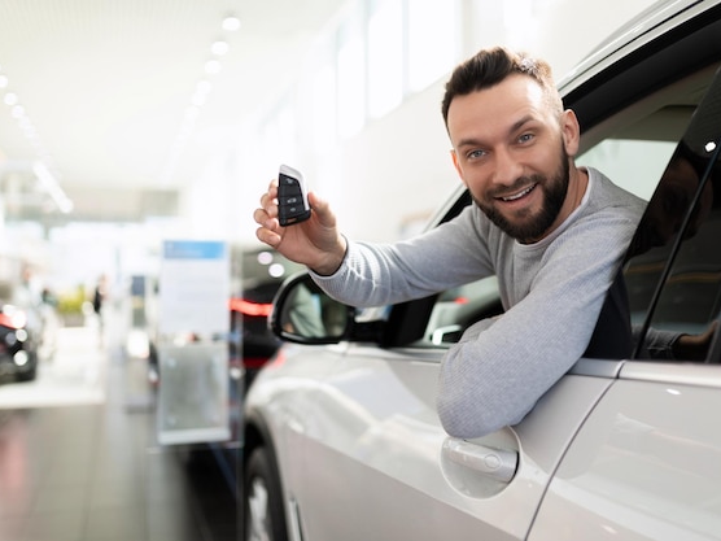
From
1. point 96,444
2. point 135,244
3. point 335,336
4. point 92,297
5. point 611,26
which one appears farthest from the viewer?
point 92,297

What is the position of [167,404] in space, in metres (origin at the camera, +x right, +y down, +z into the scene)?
(-1.35, 0.94, 5.87)

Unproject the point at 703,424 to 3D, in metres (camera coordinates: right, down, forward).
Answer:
(0.36, 0.16, 0.87)

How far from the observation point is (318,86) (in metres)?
13.6

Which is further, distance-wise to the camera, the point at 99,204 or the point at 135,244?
the point at 99,204

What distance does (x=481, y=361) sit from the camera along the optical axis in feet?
3.73

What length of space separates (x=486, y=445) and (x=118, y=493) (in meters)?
4.26

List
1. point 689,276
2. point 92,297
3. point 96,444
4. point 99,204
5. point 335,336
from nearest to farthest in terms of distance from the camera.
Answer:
point 689,276
point 335,336
point 96,444
point 92,297
point 99,204

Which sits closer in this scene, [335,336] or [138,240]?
[335,336]

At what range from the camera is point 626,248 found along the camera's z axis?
3.83 feet

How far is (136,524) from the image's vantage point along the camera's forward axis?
4.31m

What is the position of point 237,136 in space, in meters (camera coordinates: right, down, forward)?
(-2.84, -3.09, 19.34)

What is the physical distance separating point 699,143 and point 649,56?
13.2 inches

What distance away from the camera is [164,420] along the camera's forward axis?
19.1 feet

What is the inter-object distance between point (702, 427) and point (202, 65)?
13.0m

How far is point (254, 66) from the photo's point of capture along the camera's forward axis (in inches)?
531

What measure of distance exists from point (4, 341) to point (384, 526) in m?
9.64

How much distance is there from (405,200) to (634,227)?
339 inches

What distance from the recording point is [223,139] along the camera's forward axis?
19813 mm

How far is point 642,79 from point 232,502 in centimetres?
391

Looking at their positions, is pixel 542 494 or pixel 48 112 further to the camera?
pixel 48 112

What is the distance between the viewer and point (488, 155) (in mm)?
1335

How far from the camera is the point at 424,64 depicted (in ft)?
31.1
